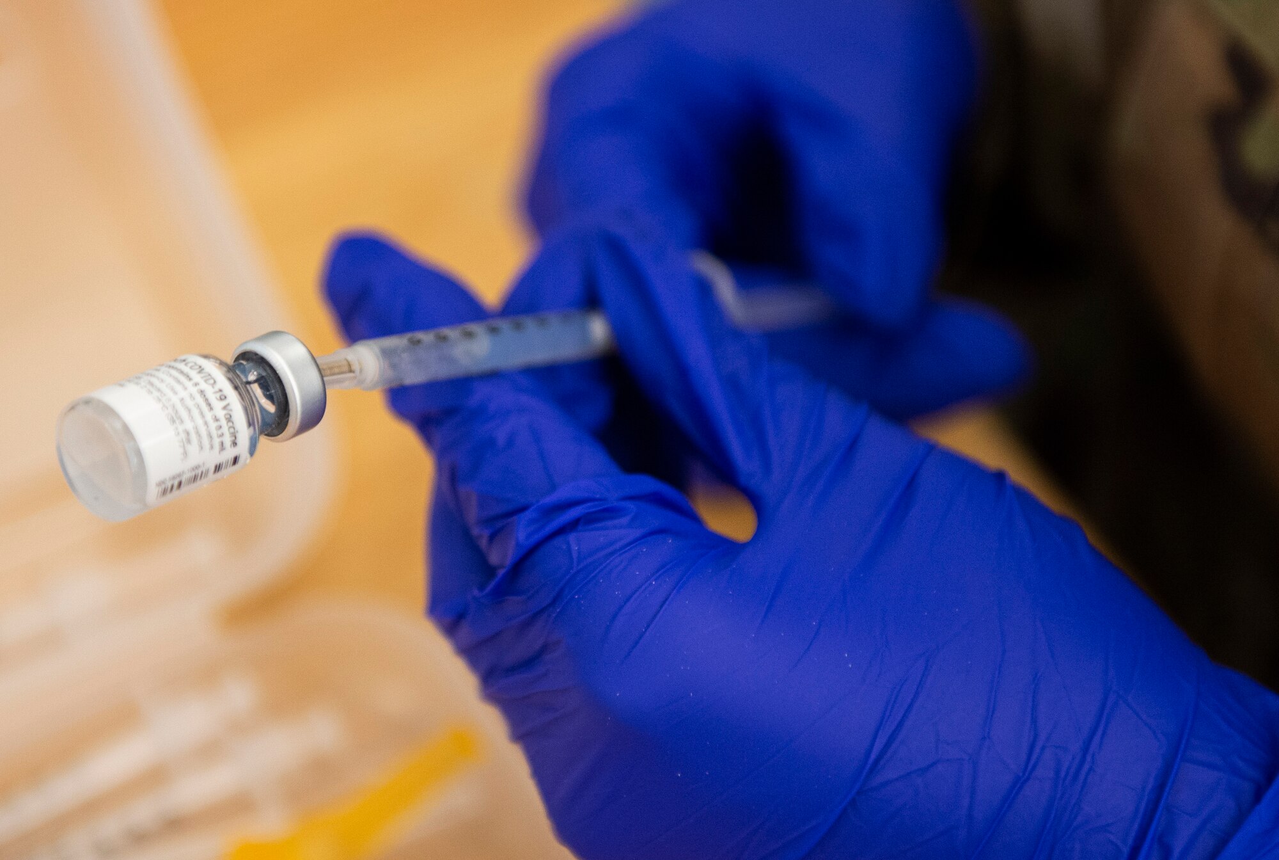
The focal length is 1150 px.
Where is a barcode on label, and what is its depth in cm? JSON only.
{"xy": [196, 477], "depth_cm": 16.0}
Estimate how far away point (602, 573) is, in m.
0.18
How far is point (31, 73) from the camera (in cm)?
25.4
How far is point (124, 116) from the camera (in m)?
0.25
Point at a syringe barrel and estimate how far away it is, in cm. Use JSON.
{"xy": [470, 350], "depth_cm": 20.1}
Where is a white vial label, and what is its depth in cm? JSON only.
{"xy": [181, 423], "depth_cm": 15.6}
